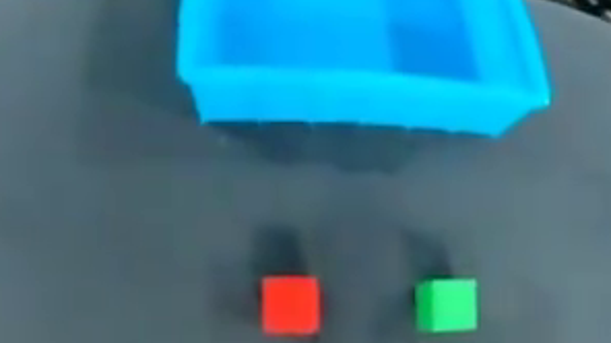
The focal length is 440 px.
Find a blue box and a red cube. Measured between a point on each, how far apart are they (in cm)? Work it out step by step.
Blue box: pixel (362, 96), depth ≈ 24.3 cm
Red cube: pixel (294, 306), depth ≈ 23.9 cm
Gap across the image ≈ 12.8 cm
Depth gap = 24.3 - 23.9 = 0.4 cm
Straight-line distance = √(gap across the image² + depth gap²) = √(12.8² + 0.4²) = 12.8 cm
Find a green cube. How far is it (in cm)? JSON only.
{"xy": [444, 306], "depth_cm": 24.0}
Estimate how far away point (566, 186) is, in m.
0.285
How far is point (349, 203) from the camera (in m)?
0.279
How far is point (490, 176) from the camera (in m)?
0.284
